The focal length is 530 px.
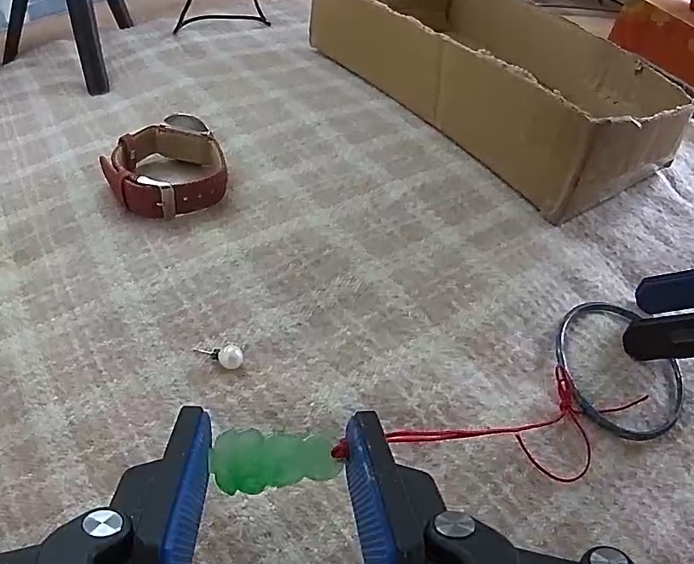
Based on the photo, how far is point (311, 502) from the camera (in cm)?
14.9

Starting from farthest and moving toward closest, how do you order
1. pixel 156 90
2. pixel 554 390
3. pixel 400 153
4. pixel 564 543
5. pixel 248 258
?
pixel 156 90
pixel 400 153
pixel 248 258
pixel 554 390
pixel 564 543

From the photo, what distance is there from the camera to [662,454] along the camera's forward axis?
0.582ft

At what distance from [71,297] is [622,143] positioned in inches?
10.65

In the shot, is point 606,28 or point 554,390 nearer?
point 554,390

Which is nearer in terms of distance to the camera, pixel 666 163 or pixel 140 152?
pixel 140 152

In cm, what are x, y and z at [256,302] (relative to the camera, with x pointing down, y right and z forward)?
(0.8, -3.5, 20.2)

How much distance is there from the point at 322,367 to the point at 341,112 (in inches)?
7.42

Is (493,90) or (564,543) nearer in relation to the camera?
(564,543)

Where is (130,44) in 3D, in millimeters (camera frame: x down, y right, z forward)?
(-198, -172, 374)

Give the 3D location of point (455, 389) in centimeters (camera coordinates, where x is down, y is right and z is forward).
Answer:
(3.9, 4.0, 18.6)

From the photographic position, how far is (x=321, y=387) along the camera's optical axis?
0.179 metres

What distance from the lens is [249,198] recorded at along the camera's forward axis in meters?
0.245

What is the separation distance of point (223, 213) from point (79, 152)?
103 millimetres

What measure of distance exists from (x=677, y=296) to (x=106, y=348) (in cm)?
25.3

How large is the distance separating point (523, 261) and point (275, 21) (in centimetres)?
33.0

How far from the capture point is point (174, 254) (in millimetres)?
214

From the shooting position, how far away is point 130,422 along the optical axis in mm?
158

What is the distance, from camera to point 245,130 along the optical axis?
0.290 m

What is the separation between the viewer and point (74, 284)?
0.638 feet

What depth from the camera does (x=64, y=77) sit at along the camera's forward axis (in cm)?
32.7

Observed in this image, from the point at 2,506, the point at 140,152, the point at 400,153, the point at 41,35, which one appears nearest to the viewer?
the point at 2,506

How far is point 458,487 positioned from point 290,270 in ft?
0.357
